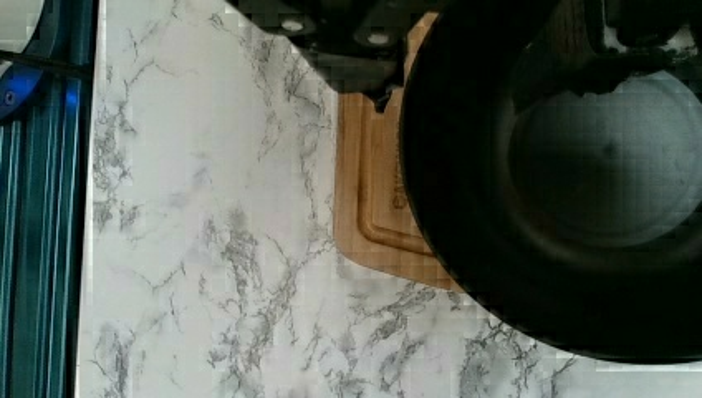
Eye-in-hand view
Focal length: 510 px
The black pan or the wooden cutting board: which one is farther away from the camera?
the wooden cutting board
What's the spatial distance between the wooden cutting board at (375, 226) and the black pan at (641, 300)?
13.4 centimetres
